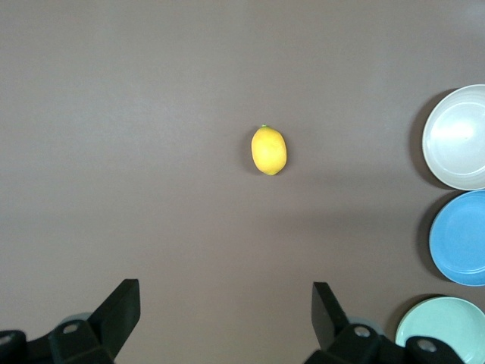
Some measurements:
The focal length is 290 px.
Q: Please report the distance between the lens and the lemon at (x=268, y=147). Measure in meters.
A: Its depth is about 0.515 meters.
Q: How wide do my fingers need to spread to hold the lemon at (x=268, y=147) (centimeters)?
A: roughly 6.1 centimeters
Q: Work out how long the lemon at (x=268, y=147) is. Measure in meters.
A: 0.087 meters.
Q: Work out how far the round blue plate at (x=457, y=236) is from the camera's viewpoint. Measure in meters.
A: 0.591 meters from the camera.
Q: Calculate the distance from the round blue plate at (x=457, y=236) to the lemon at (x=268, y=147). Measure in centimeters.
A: About 43.2 centimeters, straight-line.
